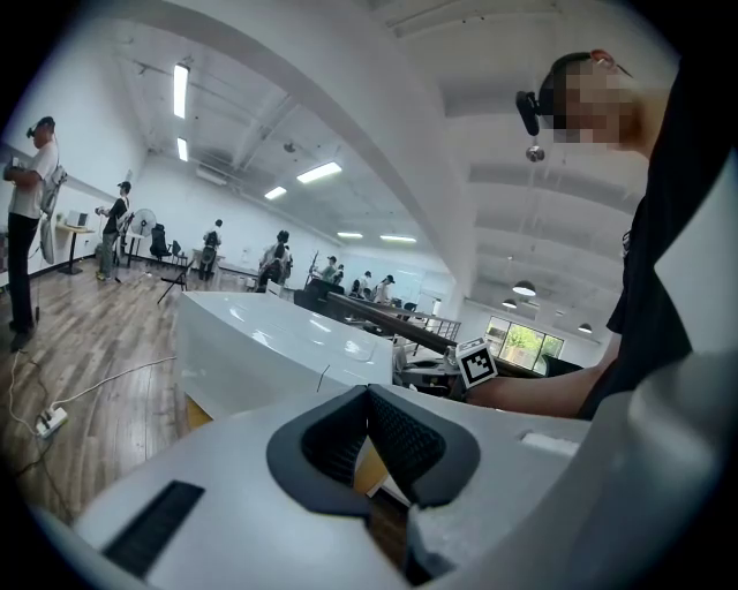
The distance from the camera to pixel (497, 301) minus the distance to pixel (479, 222) comes out to 1.2m.
Seen from the camera, of pixel (325, 184) and pixel (263, 403) the further one is pixel (325, 184).
The camera sees the microwave seen at (265, 347) at a depth of 0.2m.
